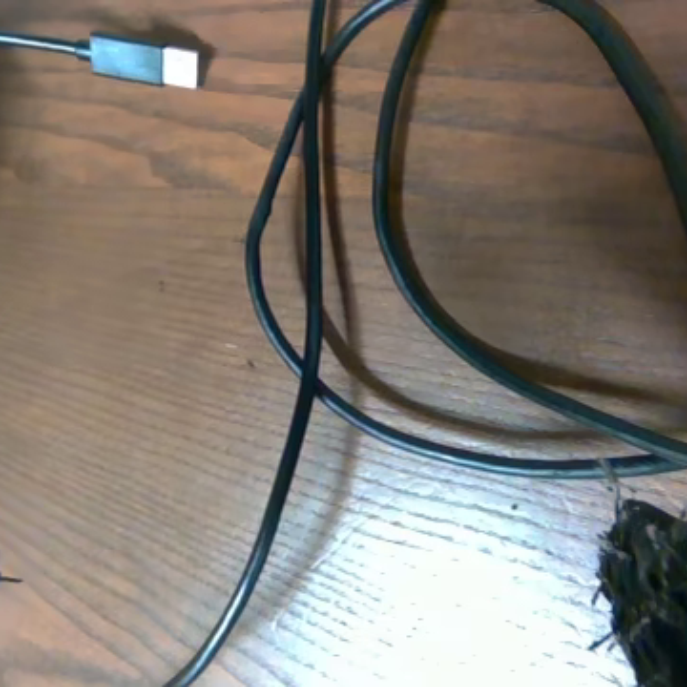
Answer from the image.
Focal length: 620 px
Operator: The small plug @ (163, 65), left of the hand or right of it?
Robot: Left
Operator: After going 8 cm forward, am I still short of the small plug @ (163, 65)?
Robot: Yep
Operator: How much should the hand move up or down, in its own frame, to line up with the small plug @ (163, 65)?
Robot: Up 7 cm
